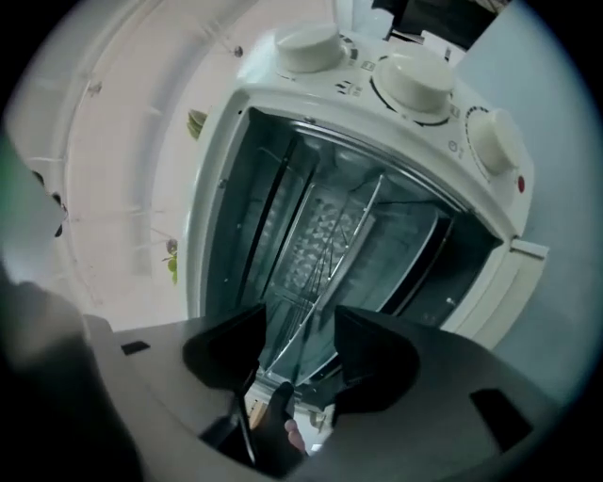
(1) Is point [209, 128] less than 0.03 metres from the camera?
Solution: No
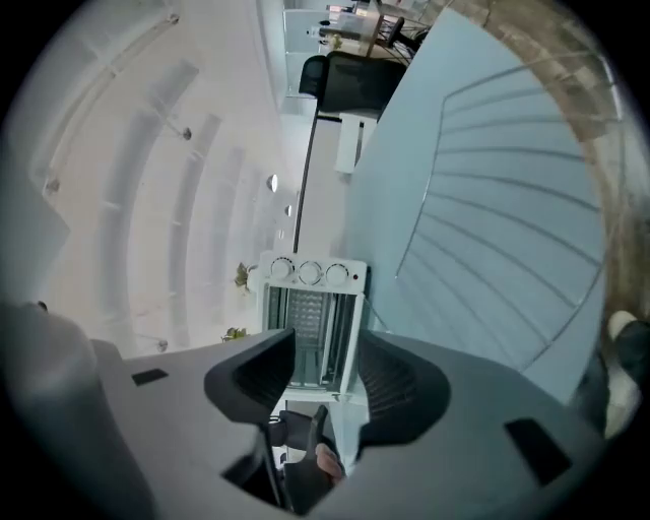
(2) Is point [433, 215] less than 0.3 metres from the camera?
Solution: Yes
